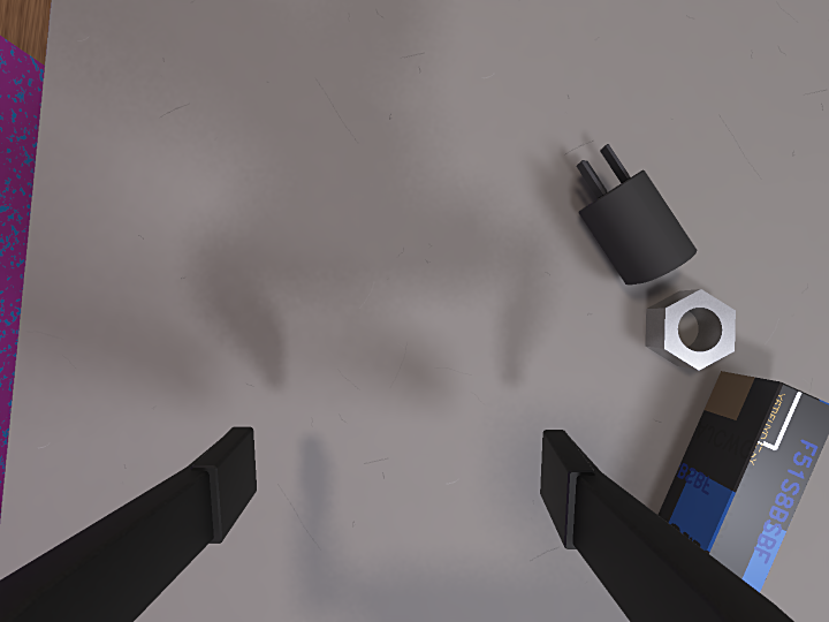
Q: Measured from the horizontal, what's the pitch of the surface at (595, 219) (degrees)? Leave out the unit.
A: 88
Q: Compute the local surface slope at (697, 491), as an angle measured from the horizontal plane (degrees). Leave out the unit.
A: 90
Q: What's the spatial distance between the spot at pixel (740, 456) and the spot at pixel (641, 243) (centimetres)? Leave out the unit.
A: 10
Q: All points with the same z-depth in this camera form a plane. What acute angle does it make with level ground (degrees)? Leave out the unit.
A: 1
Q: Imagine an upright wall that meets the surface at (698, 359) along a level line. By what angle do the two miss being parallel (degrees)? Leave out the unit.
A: 89
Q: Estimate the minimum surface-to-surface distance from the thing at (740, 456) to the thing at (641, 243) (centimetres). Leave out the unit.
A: 6
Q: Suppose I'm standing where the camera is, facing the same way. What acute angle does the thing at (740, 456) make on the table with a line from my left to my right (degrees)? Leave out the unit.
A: 66
